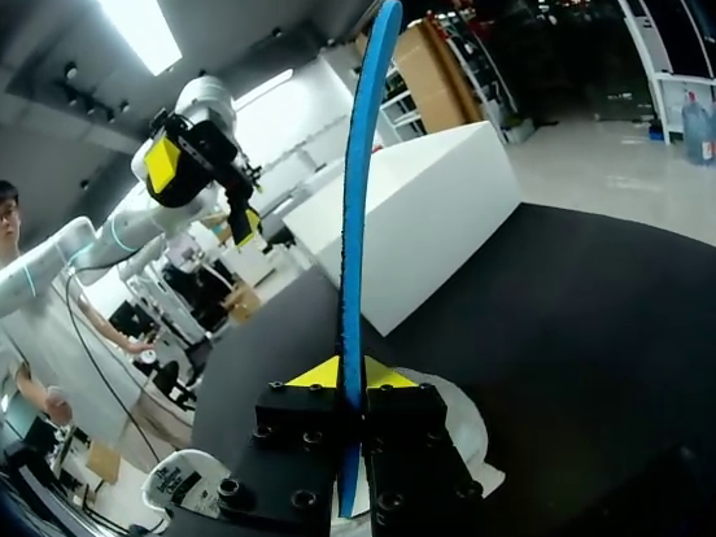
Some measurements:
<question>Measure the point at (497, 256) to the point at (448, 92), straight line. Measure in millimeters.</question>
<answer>3041 millimetres.</answer>
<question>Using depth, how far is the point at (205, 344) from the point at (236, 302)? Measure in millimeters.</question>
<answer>1013 millimetres.</answer>
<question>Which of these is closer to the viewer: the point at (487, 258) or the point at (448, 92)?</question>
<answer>The point at (487, 258).</answer>
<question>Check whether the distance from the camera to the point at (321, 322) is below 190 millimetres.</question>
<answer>No.</answer>
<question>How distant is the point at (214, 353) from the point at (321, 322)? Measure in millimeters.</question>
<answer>367 millimetres.</answer>
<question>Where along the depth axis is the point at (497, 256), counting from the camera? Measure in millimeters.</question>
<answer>328 millimetres.</answer>
